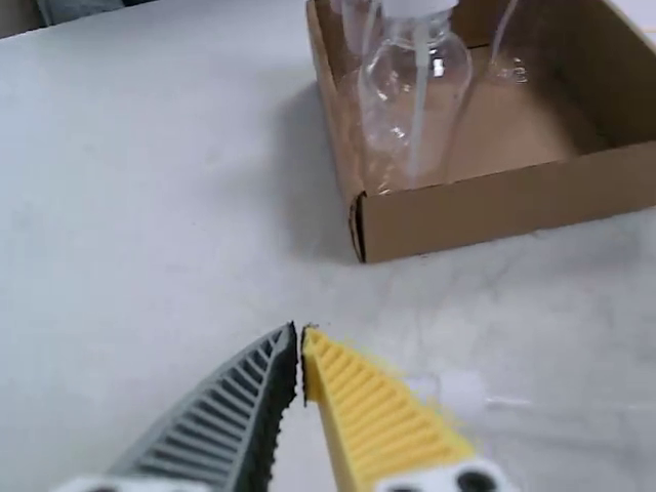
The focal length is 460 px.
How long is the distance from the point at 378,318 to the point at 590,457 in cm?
9.8

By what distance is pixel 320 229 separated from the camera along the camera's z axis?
250 millimetres

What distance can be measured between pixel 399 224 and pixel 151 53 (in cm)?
26.0

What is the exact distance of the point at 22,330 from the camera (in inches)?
9.16

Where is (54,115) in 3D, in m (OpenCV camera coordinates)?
(-0.196, -0.095, 0.333)

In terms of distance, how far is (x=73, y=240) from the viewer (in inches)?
10.38

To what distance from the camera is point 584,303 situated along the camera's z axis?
211mm

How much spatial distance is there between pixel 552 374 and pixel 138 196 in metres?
0.238

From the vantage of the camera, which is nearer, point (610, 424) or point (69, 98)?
point (610, 424)

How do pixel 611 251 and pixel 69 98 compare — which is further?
pixel 69 98

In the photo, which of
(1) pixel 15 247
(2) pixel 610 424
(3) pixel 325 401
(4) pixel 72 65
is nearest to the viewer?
(3) pixel 325 401

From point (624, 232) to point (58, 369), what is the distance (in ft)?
0.922

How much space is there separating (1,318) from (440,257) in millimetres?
226

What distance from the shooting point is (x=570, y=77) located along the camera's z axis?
28.0cm

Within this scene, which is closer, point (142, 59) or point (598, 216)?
point (598, 216)

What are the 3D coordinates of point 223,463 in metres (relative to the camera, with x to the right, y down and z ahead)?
(-0.018, 0.037, 0.080)

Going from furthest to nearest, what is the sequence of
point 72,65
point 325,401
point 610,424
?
point 72,65, point 610,424, point 325,401

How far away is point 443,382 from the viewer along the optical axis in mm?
196

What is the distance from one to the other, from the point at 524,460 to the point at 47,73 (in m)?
0.411

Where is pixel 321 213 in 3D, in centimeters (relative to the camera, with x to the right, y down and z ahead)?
(-0.4, -1.9, 25.6)

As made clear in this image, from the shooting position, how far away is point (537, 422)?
18.4cm

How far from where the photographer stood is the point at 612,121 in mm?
253

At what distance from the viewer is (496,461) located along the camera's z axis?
0.177m
